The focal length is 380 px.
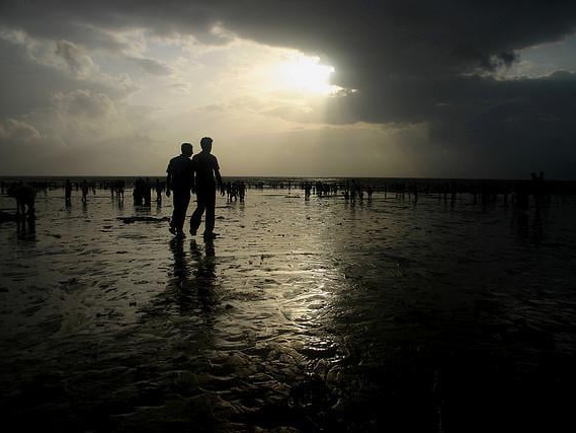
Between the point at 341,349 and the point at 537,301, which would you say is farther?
the point at 537,301

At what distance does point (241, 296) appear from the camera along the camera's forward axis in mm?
5593

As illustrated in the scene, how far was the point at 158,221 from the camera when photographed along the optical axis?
18.1 metres

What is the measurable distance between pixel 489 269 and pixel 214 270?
558 cm

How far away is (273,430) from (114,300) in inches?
146

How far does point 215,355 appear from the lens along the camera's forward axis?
355 centimetres

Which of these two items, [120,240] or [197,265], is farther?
[120,240]

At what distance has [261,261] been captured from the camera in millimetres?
8451

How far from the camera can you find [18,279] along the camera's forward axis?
21.5ft

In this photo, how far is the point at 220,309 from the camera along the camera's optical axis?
16.3 feet

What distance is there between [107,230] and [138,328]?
1112 centimetres

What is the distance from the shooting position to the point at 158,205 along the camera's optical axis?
32.8 meters

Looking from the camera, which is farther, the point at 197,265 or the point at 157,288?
the point at 197,265

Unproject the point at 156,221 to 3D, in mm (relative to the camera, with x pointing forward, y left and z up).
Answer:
(18080, 6151, -239)

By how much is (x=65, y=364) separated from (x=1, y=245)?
9.20 m

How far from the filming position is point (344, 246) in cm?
1084

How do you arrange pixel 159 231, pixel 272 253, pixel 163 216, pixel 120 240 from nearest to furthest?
pixel 272 253 → pixel 120 240 → pixel 159 231 → pixel 163 216

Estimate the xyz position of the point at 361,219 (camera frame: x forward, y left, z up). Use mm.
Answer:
(21328, -4129, -171)

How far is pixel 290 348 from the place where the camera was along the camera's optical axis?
12.2 ft

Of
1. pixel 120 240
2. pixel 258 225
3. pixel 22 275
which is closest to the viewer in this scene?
pixel 22 275

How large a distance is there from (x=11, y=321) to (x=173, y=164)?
712 centimetres

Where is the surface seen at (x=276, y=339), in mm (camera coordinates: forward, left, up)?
(3962, 114, -1264)

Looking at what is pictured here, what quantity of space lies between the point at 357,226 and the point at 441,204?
90.6 feet
